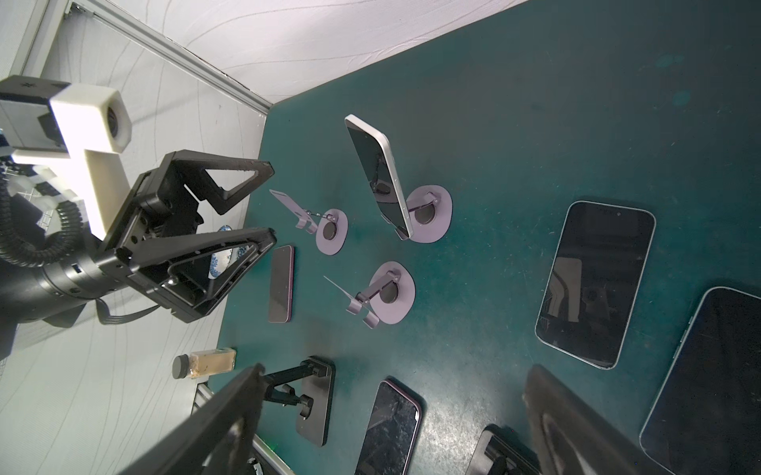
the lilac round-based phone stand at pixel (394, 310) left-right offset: 0.6 cm to the right
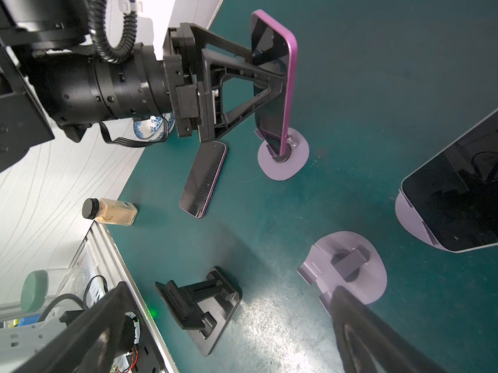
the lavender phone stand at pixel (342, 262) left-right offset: 13.6 cm to the right
